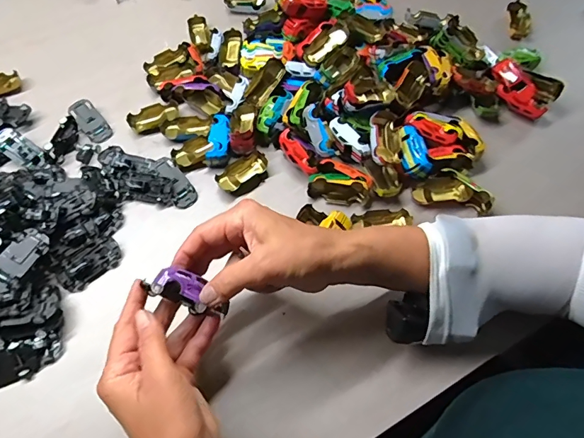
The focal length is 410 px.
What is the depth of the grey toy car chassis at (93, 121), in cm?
52.5
